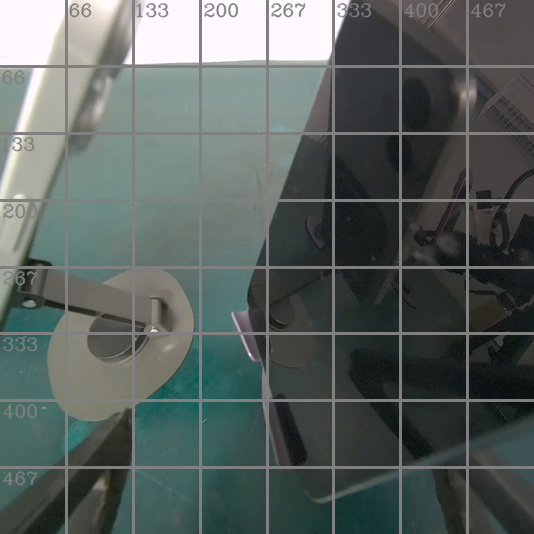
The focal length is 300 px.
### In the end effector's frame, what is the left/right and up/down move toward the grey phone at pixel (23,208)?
The lateral and vertical move bringing the gripper in line with the grey phone at pixel (23,208) is 58 millimetres to the left and 67 millimetres up.

